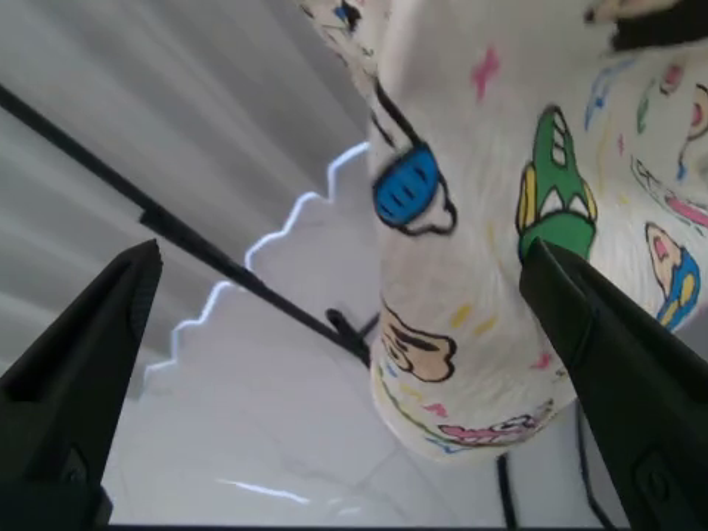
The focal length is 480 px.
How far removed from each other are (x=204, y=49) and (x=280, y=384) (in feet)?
2.933

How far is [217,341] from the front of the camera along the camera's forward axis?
58.67 inches

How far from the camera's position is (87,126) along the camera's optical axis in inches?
42.40

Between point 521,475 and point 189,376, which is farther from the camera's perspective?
point 189,376

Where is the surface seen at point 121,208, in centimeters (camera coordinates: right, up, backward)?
(-62.4, 15.3, -122.3)

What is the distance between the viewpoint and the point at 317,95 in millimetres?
1397

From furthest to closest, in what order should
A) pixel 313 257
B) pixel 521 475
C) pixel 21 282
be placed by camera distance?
pixel 313 257 > pixel 21 282 > pixel 521 475

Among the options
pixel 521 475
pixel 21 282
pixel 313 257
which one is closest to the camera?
pixel 521 475

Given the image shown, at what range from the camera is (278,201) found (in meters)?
1.525

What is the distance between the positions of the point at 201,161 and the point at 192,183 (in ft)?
0.229

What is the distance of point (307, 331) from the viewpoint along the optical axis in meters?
1.354

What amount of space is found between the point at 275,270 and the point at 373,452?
2.159 feet

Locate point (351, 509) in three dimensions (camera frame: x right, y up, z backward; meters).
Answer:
(-0.006, -0.547, -1.064)

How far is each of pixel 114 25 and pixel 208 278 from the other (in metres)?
0.769

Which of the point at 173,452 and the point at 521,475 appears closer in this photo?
the point at 521,475

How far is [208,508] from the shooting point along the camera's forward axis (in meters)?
1.223

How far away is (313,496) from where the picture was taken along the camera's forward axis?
111.6cm

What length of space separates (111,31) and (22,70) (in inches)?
8.10

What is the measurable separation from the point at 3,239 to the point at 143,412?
0.702 meters

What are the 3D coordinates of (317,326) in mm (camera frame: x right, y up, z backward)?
(-78, -131, -1014)

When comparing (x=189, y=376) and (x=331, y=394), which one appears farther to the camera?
(x=189, y=376)

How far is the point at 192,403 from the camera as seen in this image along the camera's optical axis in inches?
55.81

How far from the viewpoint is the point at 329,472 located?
1.126 meters
